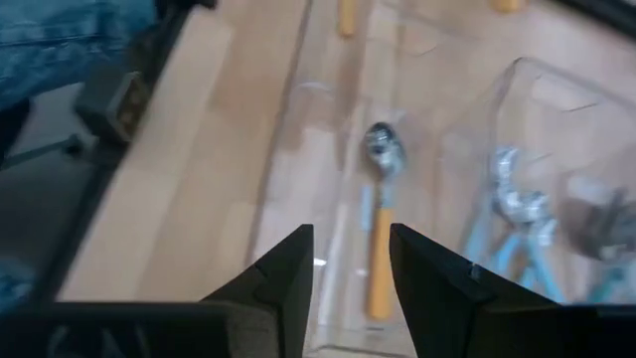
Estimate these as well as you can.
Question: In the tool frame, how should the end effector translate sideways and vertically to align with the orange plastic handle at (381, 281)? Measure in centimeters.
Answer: right by 4.1 centimeters / down by 12.1 centimeters

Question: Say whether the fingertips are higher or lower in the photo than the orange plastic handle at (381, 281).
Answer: higher

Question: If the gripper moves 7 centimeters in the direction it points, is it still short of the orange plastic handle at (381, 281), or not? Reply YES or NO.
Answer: YES

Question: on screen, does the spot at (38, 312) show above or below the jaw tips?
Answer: below

